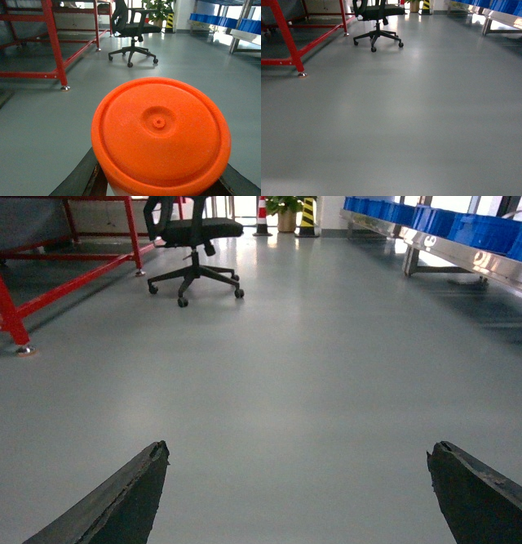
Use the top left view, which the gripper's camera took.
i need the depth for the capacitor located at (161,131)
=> Roughly 6 cm.
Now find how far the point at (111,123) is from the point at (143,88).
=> Roughly 2 cm.
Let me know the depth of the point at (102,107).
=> Roughly 7 cm.
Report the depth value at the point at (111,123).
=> Roughly 6 cm.
